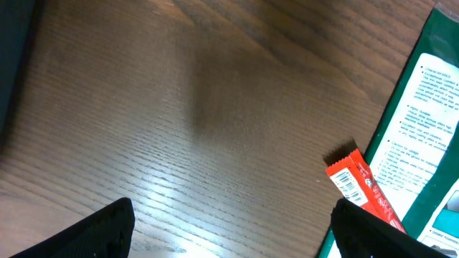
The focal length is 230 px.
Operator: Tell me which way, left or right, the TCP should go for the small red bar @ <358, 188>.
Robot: Right
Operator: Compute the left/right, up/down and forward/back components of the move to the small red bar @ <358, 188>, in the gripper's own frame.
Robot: Right: 0.104 m / down: 0.054 m / forward: 0.078 m
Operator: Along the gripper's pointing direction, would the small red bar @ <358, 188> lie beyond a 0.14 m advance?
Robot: No
